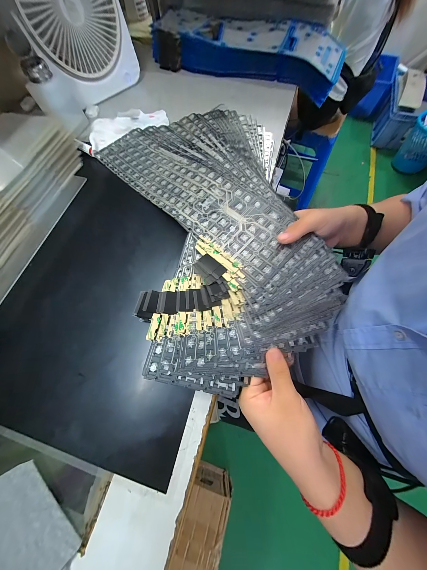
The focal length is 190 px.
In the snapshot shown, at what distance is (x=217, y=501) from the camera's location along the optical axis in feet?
2.253

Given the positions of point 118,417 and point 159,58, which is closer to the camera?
point 118,417

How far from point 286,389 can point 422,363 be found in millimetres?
133

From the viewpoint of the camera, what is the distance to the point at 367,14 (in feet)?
2.107

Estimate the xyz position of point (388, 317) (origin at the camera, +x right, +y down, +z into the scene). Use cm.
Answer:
(20.8, 3.9, 22.4)

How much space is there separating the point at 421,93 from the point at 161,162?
8.769ft

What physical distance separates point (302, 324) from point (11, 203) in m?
0.459

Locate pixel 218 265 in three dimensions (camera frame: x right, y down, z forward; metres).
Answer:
(0.007, -0.026, 0.255)

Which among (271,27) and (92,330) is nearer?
(92,330)

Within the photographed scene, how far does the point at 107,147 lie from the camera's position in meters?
0.383

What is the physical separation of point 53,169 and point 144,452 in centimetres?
45.3

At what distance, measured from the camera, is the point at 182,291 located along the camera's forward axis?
9.60 inches

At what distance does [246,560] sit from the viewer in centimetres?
81.9

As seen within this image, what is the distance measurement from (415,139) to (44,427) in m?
2.430

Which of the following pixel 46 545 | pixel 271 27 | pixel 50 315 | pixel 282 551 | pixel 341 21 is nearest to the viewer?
pixel 46 545

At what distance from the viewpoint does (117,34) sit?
0.381 metres

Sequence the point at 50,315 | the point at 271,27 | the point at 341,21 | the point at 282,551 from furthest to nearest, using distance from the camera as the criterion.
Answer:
the point at 282,551, the point at 341,21, the point at 271,27, the point at 50,315

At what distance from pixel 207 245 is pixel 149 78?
53.1 centimetres

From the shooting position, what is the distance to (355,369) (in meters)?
0.251

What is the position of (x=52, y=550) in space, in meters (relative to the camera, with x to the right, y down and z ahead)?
(-0.155, 0.256, 0.181)

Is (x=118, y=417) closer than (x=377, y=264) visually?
Yes

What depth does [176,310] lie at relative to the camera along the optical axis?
23.3 cm

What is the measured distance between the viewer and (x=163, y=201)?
31.5 cm
